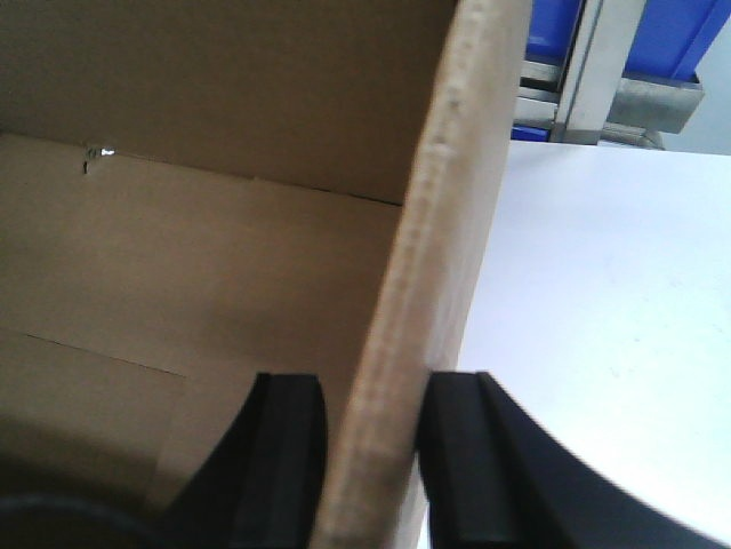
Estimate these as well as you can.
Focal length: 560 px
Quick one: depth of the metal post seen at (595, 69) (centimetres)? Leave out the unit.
71
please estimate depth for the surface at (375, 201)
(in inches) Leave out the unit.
14
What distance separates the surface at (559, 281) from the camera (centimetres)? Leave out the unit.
60
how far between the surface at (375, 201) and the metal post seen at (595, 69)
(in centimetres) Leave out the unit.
50
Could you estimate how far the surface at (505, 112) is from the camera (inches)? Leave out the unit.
6
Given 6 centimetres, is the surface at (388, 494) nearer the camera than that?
No
